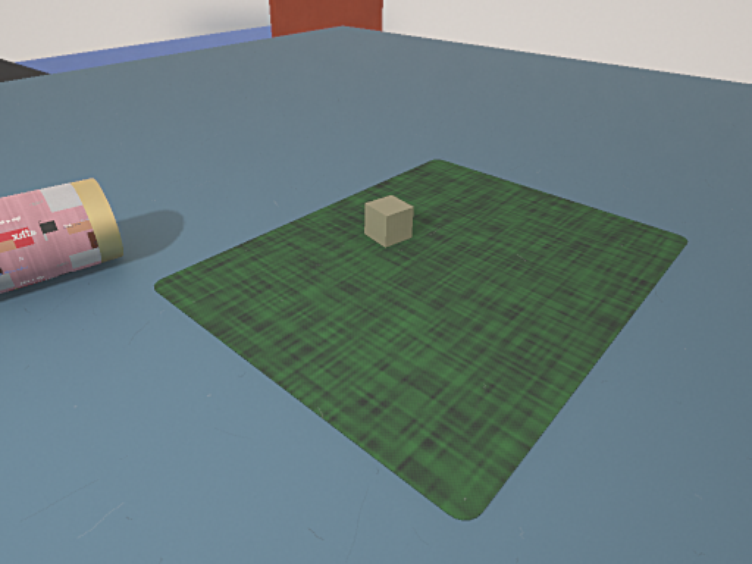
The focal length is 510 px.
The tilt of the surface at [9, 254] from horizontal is 78 degrees.
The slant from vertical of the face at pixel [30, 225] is 40 degrees.
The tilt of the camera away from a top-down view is 56 degrees.
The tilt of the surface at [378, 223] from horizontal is 90 degrees.
